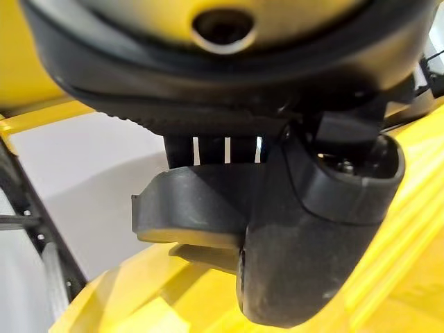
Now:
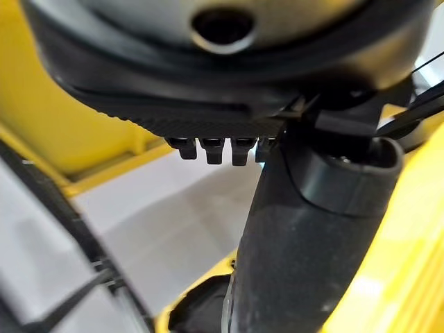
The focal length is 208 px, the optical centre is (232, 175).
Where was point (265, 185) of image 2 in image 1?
on the gripper
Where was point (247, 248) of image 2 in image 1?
on the gripper
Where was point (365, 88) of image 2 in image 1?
on the gripper
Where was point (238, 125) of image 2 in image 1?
on the gripper
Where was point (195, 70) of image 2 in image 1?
on the gripper
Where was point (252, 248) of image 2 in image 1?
on the gripper
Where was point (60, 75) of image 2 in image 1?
on the gripper
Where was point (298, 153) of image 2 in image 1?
on the gripper
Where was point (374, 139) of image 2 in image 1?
on the gripper
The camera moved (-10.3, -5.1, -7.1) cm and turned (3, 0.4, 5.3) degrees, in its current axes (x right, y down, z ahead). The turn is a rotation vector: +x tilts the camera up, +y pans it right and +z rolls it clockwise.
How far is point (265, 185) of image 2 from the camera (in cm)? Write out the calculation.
Same point in image 1: it moves with the camera, so can't triangulate
Depth ≈ 7.8 cm
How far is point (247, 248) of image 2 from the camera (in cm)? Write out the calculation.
Same point in image 1: it moves with the camera, so can't triangulate
Depth ≈ 8.6 cm
